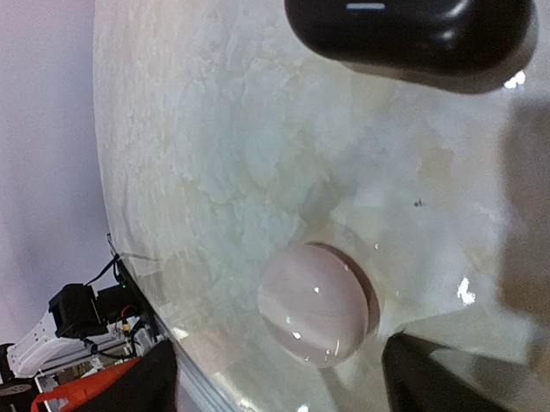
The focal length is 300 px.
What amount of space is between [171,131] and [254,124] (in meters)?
0.097

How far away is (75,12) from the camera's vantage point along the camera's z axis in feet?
1.416

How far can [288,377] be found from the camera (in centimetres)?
15.2

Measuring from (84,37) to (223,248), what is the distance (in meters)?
0.602

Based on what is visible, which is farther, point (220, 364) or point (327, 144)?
point (220, 364)

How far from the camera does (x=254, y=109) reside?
12.4cm

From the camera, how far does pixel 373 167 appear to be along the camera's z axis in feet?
0.289

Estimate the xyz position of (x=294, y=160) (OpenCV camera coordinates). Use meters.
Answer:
(0.007, -0.017, 0.113)

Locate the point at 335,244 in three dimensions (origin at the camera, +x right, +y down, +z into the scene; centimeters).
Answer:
(2.2, 1.4, 10.7)

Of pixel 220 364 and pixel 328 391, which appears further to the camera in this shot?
pixel 220 364

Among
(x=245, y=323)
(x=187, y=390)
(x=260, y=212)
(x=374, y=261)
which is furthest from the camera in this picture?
(x=187, y=390)

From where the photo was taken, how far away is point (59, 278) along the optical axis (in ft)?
1.805

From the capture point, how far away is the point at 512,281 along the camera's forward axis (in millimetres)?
60

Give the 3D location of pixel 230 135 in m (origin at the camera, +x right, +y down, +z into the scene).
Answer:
(-0.022, -0.035, 0.142)

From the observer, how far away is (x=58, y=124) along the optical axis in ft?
1.585

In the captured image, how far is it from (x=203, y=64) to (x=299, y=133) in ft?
0.268

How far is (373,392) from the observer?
0.345 ft

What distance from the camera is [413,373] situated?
0.237 ft

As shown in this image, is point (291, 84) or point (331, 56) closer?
point (331, 56)

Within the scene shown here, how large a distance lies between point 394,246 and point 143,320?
47.4cm

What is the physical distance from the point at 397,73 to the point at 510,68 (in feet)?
0.106

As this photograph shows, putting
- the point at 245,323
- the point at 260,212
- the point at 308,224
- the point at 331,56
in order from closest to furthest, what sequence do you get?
the point at 331,56 < the point at 308,224 < the point at 260,212 < the point at 245,323

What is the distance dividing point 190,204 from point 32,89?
1.766ft
